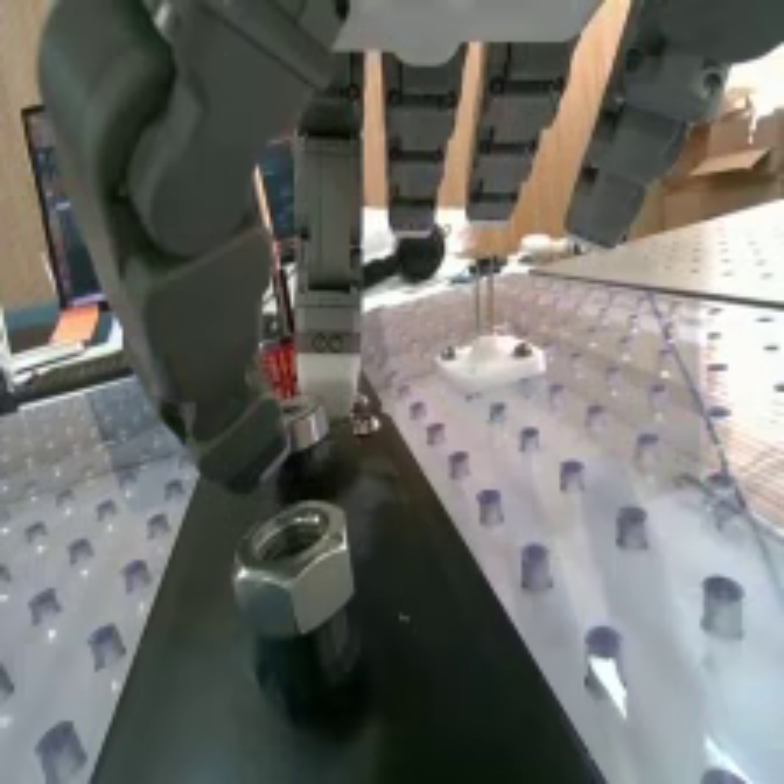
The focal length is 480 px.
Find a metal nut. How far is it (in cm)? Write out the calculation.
Position in the image: (292, 572)
Opposite edges: (236, 568), (351, 568)
Size in pixels = 351 - 236 = 115 px
True size ≈ 1.8 cm
Distance from the camera = focal length · true size / size in pixels = 480 · 1.8 / 115 = 7.5 cm
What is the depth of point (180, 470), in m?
0.199
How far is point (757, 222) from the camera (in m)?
0.415
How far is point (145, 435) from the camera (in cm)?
25.2
